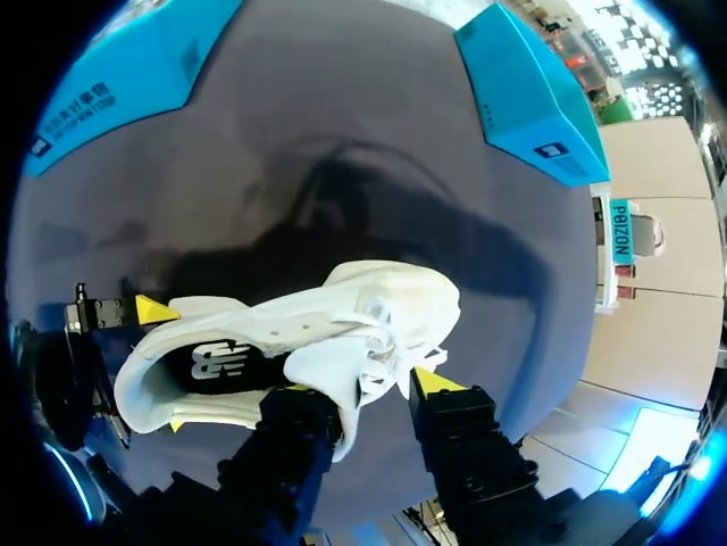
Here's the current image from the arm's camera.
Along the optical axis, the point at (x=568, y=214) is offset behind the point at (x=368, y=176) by 8.6 inches.
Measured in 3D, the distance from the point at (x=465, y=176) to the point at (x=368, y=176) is 5.6 inches.
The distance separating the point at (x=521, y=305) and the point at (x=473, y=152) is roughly 10.2 inches.
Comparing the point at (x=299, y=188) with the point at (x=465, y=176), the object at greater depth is the point at (x=465, y=176).
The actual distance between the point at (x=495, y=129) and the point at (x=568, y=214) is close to 13.8 inches.
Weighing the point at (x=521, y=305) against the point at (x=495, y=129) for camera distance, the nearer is the point at (x=495, y=129).
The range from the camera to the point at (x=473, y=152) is 11.4 inches.
